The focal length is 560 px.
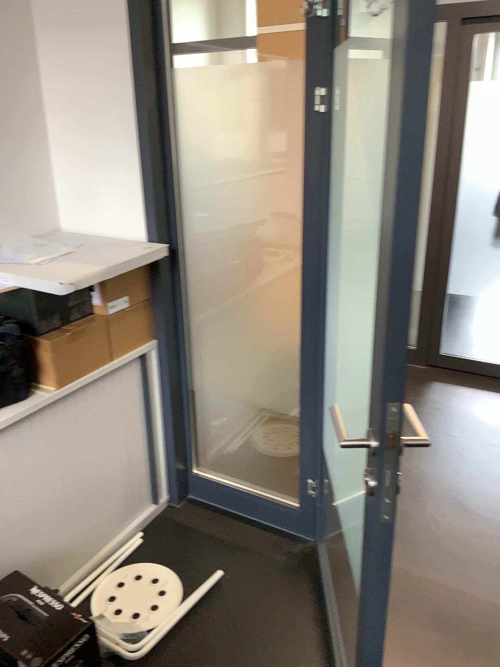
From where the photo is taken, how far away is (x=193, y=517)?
2.39 metres

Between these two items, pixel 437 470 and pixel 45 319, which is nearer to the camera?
pixel 45 319

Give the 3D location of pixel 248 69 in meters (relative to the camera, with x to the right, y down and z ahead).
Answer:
(-0.01, -0.84, 1.78)

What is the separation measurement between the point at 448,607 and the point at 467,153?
244 centimetres

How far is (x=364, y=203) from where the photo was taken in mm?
1784

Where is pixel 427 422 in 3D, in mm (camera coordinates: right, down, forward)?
(956, 480, 3027)

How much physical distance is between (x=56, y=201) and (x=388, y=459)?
175cm

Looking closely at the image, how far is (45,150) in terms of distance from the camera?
2.15 m

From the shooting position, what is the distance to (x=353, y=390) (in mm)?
1085

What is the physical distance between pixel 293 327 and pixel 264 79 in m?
0.84

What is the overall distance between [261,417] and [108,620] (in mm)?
1444

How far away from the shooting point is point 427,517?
234cm

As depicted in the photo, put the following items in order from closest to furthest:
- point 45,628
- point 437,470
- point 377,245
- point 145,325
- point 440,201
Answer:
point 377,245
point 45,628
point 145,325
point 437,470
point 440,201

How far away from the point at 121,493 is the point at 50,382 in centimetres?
66

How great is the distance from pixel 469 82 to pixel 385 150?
2.73 m

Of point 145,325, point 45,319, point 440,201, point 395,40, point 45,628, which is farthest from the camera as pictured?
point 440,201

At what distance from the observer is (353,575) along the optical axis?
193cm

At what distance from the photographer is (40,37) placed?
2010 mm

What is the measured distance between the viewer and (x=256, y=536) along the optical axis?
7.46 ft

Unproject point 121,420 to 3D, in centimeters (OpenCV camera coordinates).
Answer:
(-49, 33, 215)

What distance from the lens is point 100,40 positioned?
1892 millimetres

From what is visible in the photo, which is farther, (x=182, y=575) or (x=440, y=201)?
(x=440, y=201)

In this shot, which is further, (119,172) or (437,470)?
(437,470)
